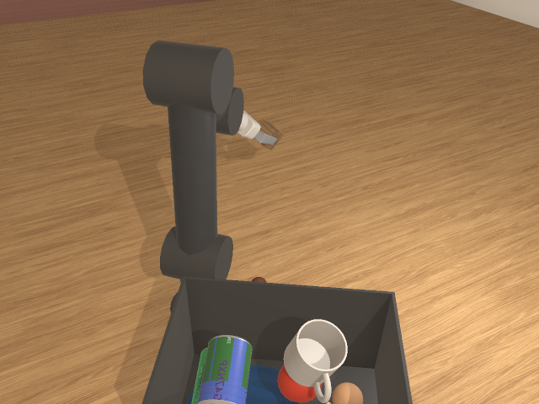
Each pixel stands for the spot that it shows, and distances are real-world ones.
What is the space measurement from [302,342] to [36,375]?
0.541 m

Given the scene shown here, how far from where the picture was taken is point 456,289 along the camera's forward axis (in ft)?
3.850

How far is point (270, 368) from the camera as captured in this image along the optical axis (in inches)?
38.12

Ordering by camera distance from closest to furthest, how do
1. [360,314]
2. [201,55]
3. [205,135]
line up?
1. [201,55]
2. [205,135]
3. [360,314]

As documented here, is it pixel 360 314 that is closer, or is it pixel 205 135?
pixel 205 135

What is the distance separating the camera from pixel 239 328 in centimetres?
95.3

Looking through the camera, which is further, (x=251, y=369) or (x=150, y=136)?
(x=150, y=136)

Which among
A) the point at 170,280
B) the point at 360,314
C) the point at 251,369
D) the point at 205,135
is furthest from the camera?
the point at 170,280

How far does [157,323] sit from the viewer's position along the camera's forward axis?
42.46 inches

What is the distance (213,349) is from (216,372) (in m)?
0.040

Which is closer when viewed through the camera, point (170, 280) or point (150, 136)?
point (170, 280)

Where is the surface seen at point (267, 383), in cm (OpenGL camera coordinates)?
(-0.4, -35.0, -94.3)

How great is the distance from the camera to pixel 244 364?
0.782 meters

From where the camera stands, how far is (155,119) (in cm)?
187.7

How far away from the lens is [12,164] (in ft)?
5.247

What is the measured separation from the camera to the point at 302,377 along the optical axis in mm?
787

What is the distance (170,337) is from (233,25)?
240.8 cm

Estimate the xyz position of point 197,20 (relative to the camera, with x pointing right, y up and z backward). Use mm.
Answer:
(-431, 1087, -2930)

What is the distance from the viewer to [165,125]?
183.4 centimetres

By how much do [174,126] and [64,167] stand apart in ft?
3.011

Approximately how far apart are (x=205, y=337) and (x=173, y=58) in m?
0.539

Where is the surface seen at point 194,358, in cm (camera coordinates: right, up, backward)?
(-15.3, -32.2, -100.2)

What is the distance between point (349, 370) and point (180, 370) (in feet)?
1.109
